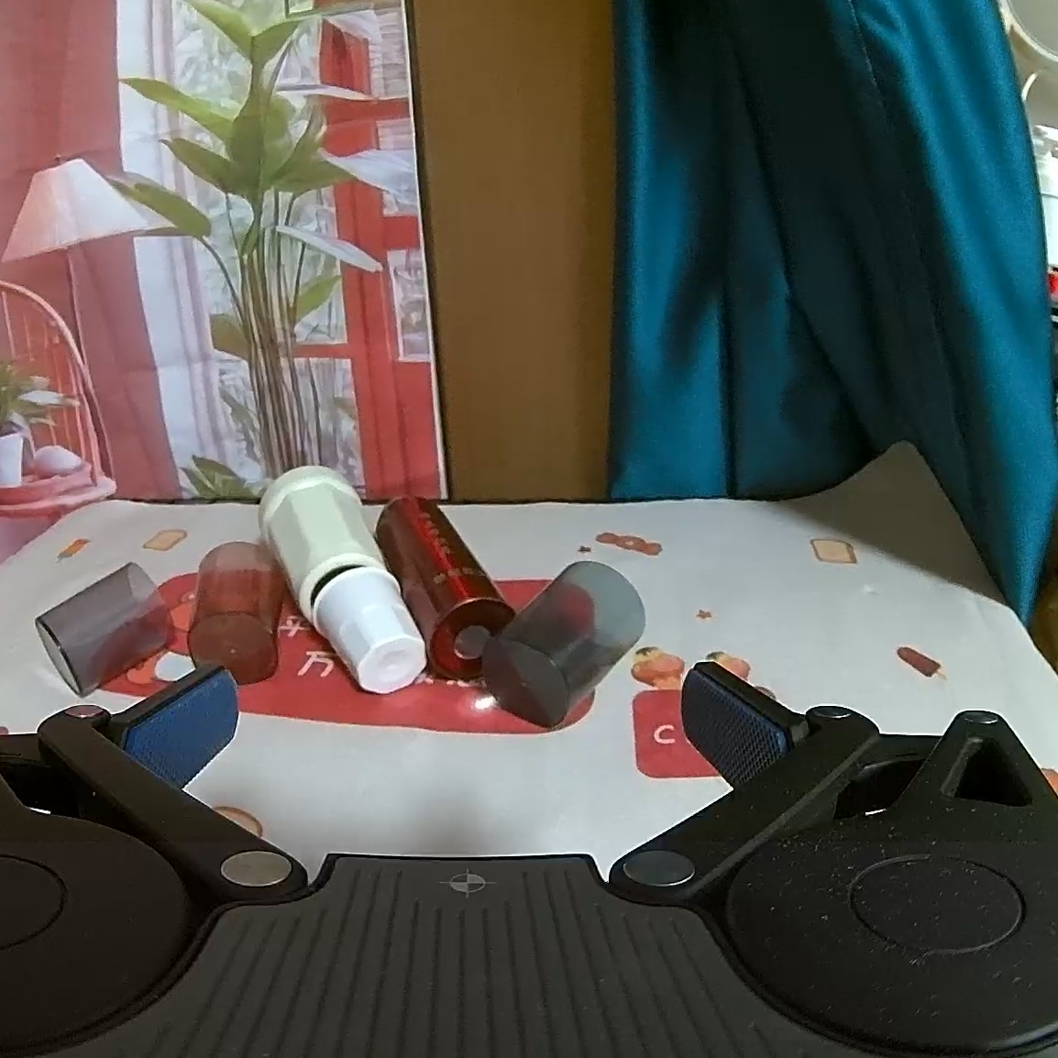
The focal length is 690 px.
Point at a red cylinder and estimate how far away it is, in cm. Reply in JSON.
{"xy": [449, 594], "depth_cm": 44.6}
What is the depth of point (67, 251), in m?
0.785
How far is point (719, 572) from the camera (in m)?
0.549
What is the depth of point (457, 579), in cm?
45.8
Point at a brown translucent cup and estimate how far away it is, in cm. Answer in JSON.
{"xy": [235, 622], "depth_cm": 43.4}
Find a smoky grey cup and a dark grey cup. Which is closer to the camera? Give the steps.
Smoky grey cup: pixel (101, 627), depth: about 44.1 cm
Dark grey cup: pixel (566, 642), depth: about 38.9 cm
Compare the depths: 38.9 < 44.1
Answer: dark grey cup
